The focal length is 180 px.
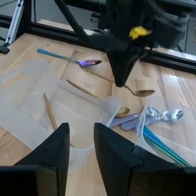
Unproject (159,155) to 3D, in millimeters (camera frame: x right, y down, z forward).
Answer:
(116, 110, 359)

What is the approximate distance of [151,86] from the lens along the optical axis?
1.828 ft

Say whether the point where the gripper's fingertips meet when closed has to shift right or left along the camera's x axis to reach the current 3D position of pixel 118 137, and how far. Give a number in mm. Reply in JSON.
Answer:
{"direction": "right", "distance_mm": 18}

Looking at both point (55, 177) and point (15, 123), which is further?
point (15, 123)

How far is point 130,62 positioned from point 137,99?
6.61 inches

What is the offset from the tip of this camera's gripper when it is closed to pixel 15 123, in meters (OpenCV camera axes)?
(-0.129, 0.024, 0.165)

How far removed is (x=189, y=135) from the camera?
0.43 metres

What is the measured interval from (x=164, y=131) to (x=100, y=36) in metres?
0.27

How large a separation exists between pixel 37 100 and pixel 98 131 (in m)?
0.30

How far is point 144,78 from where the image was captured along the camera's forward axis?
22.88 inches

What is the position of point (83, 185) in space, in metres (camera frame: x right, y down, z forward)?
(-0.022, 0.133, 0.265)

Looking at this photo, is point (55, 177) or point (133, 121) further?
point (133, 121)

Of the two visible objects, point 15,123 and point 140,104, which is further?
point 140,104

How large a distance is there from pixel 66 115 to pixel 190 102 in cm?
37.1

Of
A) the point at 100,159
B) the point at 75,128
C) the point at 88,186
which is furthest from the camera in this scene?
the point at 75,128

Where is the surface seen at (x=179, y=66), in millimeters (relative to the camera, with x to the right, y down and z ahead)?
(288, -113, 689)

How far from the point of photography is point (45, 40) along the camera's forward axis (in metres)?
0.62

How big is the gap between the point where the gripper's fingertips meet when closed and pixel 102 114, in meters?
0.29

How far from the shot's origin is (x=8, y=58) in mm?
473

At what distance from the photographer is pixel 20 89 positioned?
15.00 inches

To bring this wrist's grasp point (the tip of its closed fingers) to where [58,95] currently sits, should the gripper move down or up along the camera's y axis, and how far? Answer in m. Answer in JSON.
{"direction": "up", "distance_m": 0.026}

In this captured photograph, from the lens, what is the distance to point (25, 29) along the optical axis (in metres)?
0.62

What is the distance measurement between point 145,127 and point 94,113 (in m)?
0.11

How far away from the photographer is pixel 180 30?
11.02 inches

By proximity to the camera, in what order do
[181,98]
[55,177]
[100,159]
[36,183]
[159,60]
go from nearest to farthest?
1. [36,183]
2. [55,177]
3. [100,159]
4. [181,98]
5. [159,60]

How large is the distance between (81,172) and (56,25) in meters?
0.64

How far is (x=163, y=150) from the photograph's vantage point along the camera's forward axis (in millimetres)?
369
